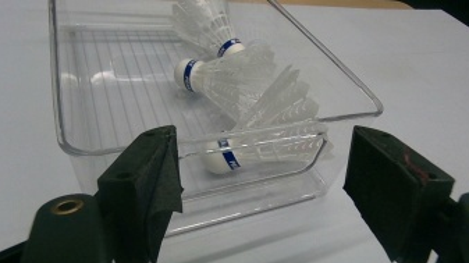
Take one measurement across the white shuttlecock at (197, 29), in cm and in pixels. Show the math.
Actual size: about 5.0 cm
Edges: (180, 37), (227, 18)
Size in the image = sqrt((227 - 180)^2 + (37 - 18)^2) = 51 px
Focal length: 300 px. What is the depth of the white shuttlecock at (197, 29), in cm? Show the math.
Depth = focal length * actual size / size in the image = 300 * 5.0 / 51 = 29.4 cm
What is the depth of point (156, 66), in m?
0.284
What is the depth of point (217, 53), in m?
0.288
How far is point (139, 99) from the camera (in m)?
0.248
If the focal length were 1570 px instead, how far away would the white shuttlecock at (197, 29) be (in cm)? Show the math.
Depth = focal length * actual size / size in the image = 1570 * 5.0 / 51 = 153.9 cm
